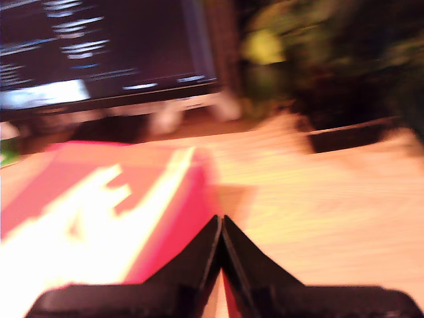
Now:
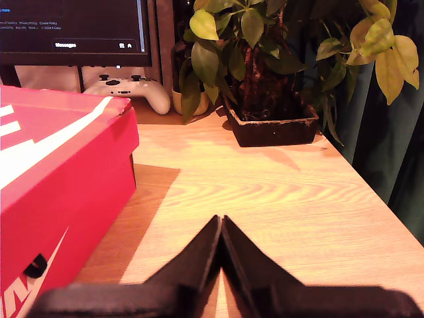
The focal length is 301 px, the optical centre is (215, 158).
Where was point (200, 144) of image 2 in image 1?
[274, 154]
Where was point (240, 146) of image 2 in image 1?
[315, 151]
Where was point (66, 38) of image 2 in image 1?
[145, 79]
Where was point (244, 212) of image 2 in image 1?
[323, 233]
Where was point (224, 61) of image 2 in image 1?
[290, 76]
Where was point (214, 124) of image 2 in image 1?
[287, 125]
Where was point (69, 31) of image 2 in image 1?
[148, 73]
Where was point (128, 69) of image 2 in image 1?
hidden
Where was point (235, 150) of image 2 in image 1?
[310, 157]
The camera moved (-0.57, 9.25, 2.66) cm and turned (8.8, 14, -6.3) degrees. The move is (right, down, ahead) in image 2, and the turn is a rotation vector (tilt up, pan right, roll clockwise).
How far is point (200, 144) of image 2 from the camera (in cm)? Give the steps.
Same point in image 1: (274, 154)
Lens distortion: small
Without the rotation = (274, 154) rotated by (-8.8, -14, 6.3) degrees = (197, 203)
Parallax in y = 203 - 144 = 59 px
Pixels from centre = 203 - 158 = 45 px
Depth = (focal length * move down - pixels from centre * move ahead) / parallax = (301 * 9.25 - 45 * 2.66) / 59 = (2784.25 - 119.7) / 59 = 2664.55 / 59 = 45.2 cm
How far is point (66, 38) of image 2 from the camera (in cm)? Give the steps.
Same point in image 1: (145, 79)
Lens distortion: small
Without the rotation = (145, 79) rotated by (-8.8, -14, 6.3) degrees = (72, 111)
Parallax in y = 111 - 38 = 73 px
Pixels from centre = 111 - 158 = -47 px
Depth = (focal length * move down - pixels from centre * move ahead) / parallax = (301 * 9.25 - (-47) * 2.66) / 73 = (2784.25 - (-125.02)) / 73 = 2909.27 / 73 = 39.9 cm
